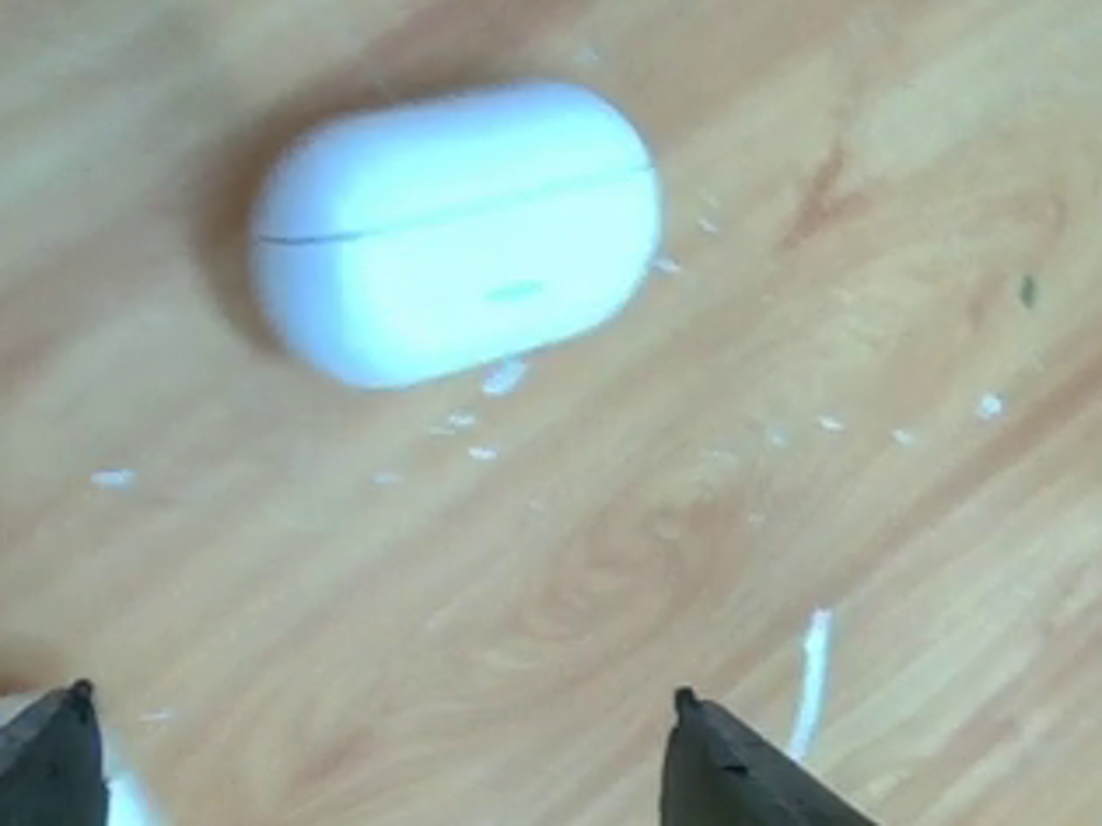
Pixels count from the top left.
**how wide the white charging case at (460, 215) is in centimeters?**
3.9cm.

